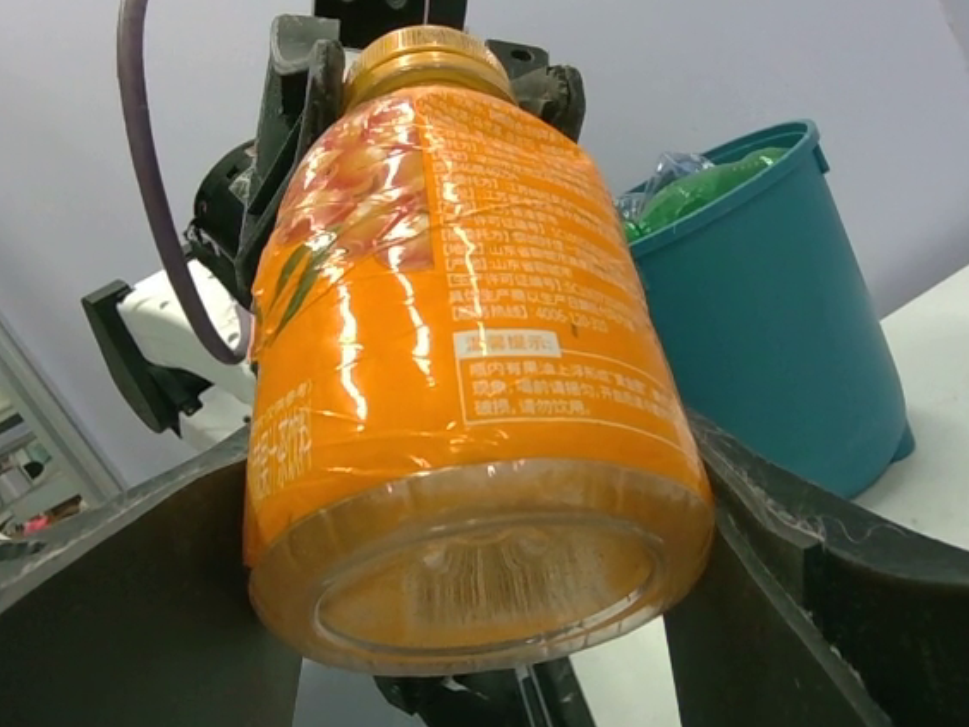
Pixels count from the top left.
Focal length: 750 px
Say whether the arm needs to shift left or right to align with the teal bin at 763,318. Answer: Right, that's it.
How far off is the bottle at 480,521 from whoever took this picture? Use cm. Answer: Roughly 7.7 centimeters.
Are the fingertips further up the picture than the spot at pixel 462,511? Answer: Yes.
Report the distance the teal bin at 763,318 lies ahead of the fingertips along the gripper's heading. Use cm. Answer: 25.1 centimeters forward.
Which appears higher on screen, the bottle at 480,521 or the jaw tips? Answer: The jaw tips are higher in the picture.
